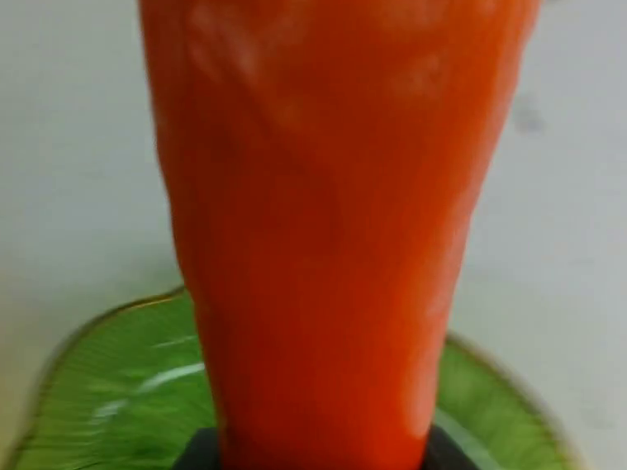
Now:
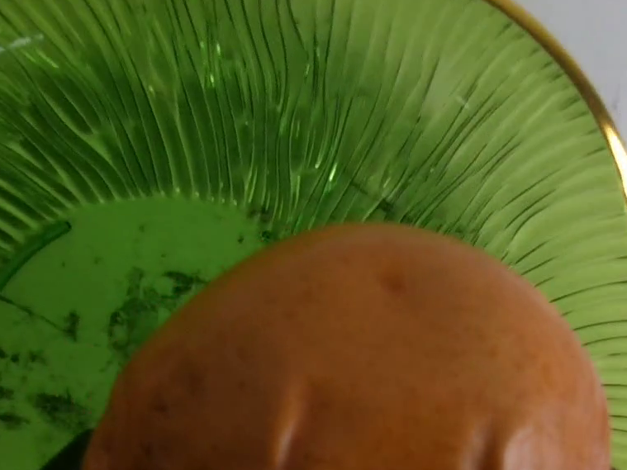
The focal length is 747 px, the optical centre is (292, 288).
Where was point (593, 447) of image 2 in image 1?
moved
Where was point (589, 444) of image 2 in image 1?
moved
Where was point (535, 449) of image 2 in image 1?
moved
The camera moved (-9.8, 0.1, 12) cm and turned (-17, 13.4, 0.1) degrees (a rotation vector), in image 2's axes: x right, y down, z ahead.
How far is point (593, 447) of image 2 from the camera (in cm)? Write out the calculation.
Same point in image 1: it moved, so can't triangulate
Depth ≈ 8.5 cm
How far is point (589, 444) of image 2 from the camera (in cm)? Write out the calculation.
Same point in image 1: it moved, so can't triangulate
Depth ≈ 8.4 cm
